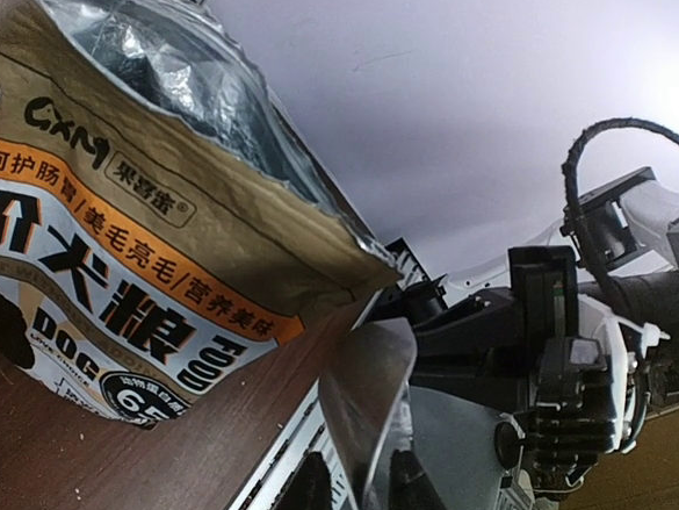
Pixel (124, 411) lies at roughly 21.4 centimetres from the camera.
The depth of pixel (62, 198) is 13.6 centimetres.
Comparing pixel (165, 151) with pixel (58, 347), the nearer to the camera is pixel (165, 151).
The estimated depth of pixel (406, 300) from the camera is 56.5 centimetres.
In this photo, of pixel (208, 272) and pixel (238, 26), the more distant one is pixel (238, 26).
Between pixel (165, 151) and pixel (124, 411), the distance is 18.3 centimetres.
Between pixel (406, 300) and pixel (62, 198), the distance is 48.9 centimetres.
